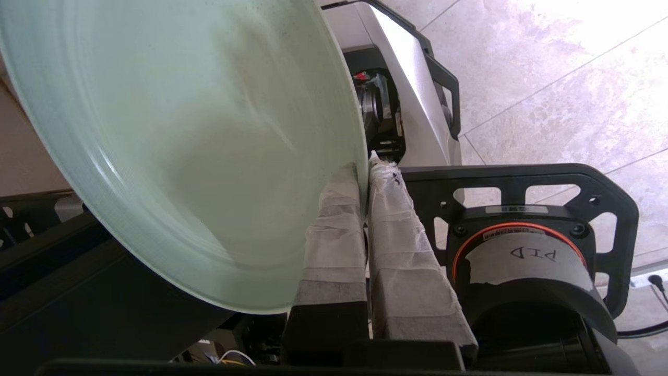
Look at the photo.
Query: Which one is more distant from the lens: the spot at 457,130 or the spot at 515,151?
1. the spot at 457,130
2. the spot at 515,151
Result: 2. the spot at 515,151
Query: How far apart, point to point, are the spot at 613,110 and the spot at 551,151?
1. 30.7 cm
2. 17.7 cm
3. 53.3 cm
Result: 2. 17.7 cm
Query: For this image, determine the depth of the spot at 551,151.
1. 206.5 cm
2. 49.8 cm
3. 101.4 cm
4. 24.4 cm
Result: 3. 101.4 cm
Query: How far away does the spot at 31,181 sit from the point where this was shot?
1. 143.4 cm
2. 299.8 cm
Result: 1. 143.4 cm
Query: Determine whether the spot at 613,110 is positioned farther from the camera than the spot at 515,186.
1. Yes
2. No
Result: 1. Yes
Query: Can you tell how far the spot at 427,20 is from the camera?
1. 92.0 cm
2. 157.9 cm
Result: 1. 92.0 cm
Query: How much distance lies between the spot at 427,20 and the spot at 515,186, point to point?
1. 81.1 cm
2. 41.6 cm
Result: 1. 81.1 cm
